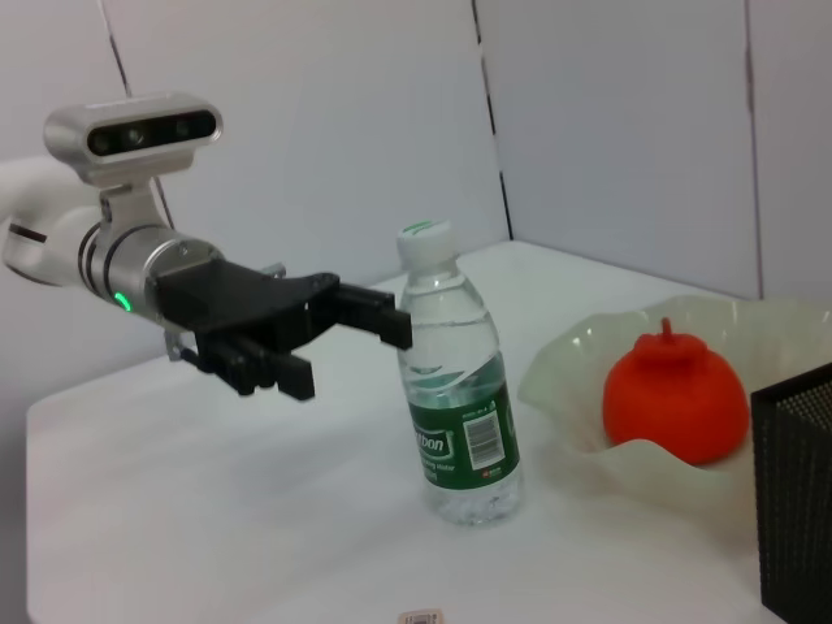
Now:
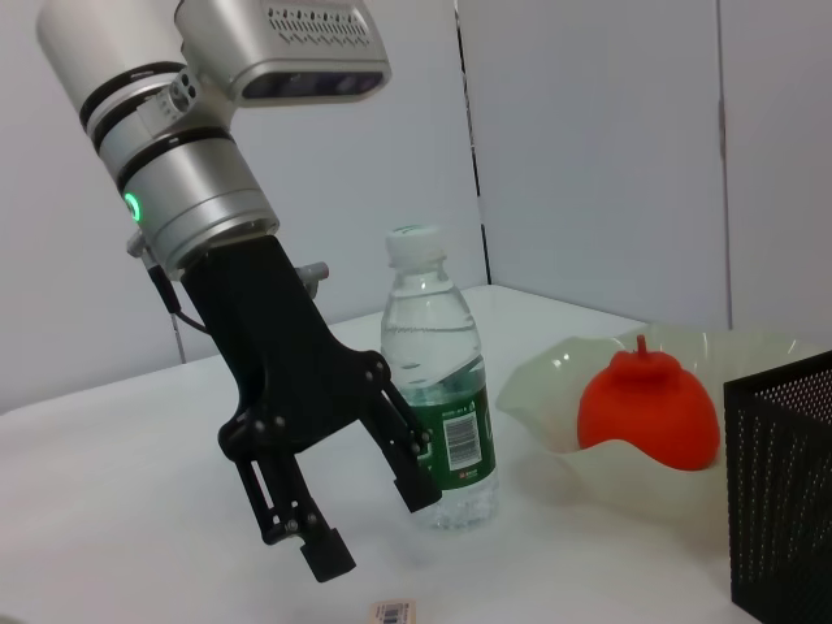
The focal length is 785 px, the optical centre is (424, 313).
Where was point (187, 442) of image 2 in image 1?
[214, 429]
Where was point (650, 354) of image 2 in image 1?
[675, 336]
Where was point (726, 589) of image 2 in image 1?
[756, 591]
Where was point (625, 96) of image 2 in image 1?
[645, 46]
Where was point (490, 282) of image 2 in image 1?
[512, 237]
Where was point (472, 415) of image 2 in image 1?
[493, 414]
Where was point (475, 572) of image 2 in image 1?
[501, 573]
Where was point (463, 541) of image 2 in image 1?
[489, 538]
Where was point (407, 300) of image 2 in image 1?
[421, 297]
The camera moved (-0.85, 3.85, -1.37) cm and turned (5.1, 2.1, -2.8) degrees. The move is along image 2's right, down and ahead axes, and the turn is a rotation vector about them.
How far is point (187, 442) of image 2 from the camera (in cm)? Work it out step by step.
Same point in image 1: (214, 429)
Lens distortion: small
Without the rotation = (214, 429) rotated by (-5.1, -2.1, 2.8) degrees = (172, 492)
Shift in y = 492 - 442 = 50 px
Pixels from centre = 492 - 313 = 179 px
Depth = (focal length · move down - pixels from centre · move ahead) / shift = (785 · 3.85 - 179 · (-1.37)) / 50 = (3022.25 - (-245.23)) / 50 = 3267.48 / 50 = 65.3 cm
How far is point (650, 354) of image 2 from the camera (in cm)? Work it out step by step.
Same point in image 1: (675, 336)
Lens distortion: small
Without the rotation = (675, 336) rotated by (-5.1, -2.1, 2.8) degrees = (642, 417)
Shift in y = 417 - 354 = 63 px
Pixels from centre = 417 - 313 = 104 px
Depth = (focal length · move down - pixels from centre · move ahead) / shift = (785 · 3.85 - 104 · (-1.37)) / 63 = (3022.25 - (-142.48)) / 63 = 3164.73 / 63 = 50.2 cm
